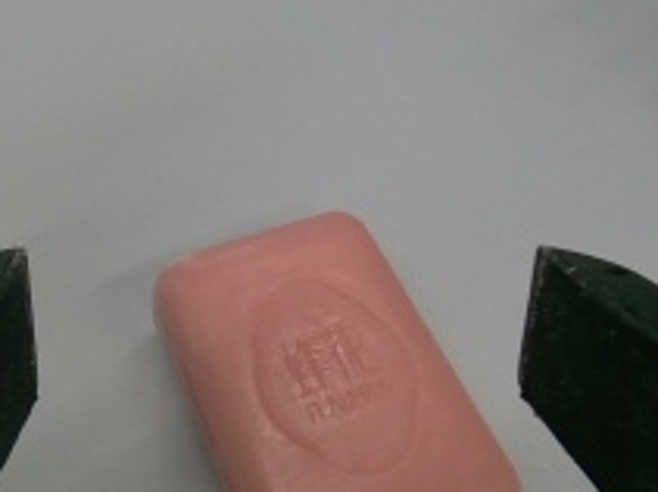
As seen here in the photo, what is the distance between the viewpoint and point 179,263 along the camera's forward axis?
0.488 ft

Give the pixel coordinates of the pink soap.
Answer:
[338,403]

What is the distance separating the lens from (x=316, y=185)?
0.663 feet

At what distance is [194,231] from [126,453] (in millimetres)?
63

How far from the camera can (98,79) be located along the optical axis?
20.7 centimetres

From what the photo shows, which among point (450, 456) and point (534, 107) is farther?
point (534, 107)

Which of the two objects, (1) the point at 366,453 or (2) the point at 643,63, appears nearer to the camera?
(1) the point at 366,453

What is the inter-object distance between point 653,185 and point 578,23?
2.94 inches

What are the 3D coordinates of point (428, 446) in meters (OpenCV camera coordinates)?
(0.018, 0.039, 0.135)

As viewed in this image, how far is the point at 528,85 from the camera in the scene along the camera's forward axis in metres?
0.24

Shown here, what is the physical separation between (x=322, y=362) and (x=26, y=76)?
13.7 centimetres

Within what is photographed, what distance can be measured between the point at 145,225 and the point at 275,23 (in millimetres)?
96

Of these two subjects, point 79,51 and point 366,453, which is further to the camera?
point 79,51

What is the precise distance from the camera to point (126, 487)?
14.5 cm

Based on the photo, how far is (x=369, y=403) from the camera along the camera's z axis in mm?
137

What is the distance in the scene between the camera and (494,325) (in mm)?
189

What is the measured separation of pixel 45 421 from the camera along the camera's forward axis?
5.83 inches

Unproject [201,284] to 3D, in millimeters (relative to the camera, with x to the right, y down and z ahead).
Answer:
(-28, 8, 144)
